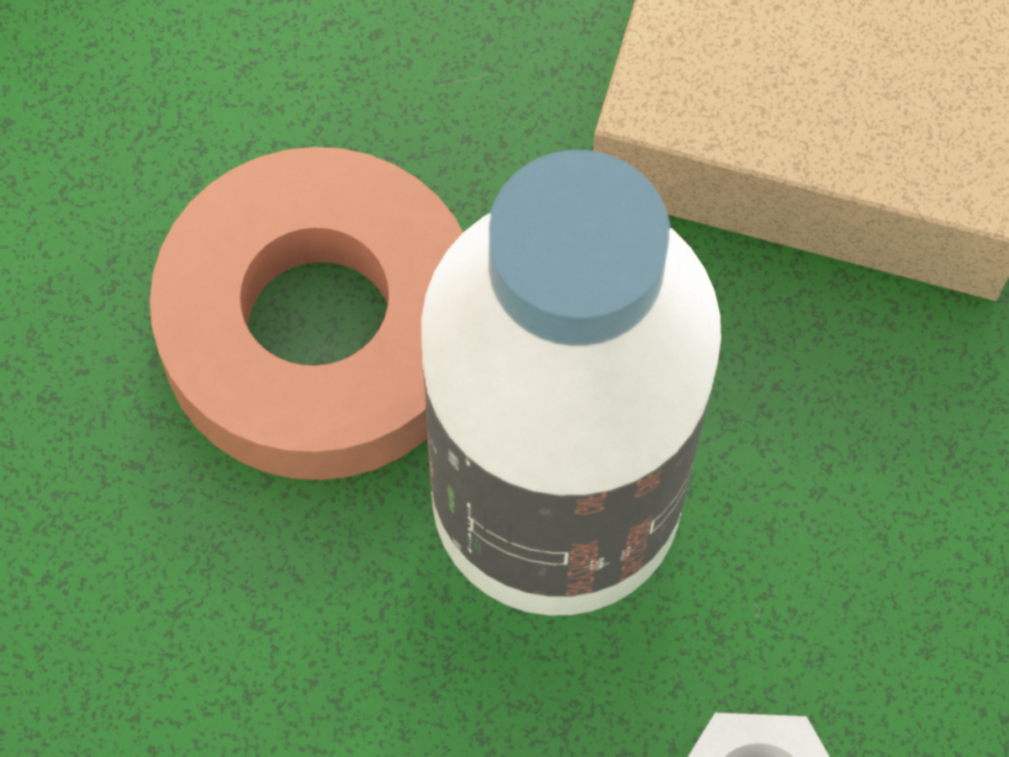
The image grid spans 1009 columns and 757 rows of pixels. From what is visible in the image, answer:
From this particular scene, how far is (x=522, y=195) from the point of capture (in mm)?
421

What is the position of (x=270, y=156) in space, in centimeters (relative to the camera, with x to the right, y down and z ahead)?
(-5.1, -4.9, 55.8)

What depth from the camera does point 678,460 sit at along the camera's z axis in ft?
1.55

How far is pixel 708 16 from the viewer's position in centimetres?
55.5

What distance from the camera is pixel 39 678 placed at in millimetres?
537

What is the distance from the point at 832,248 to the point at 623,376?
0.14 m

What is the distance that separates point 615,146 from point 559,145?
0.03 metres

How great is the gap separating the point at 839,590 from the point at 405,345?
0.11 m

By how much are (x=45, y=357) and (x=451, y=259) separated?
140 millimetres

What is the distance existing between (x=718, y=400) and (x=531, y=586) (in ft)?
0.22

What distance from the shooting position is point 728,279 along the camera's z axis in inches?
22.40

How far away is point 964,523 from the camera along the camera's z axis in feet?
1.80

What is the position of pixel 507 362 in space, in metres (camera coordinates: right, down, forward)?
(0.001, -0.003, 0.437)

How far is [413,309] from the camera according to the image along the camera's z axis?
1.790 feet

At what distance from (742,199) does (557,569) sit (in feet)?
0.33

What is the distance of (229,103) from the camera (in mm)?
583

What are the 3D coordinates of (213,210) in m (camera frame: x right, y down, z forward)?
(-0.063, -0.036, 0.553)

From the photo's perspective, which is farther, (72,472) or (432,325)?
(72,472)

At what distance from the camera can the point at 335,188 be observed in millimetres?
555
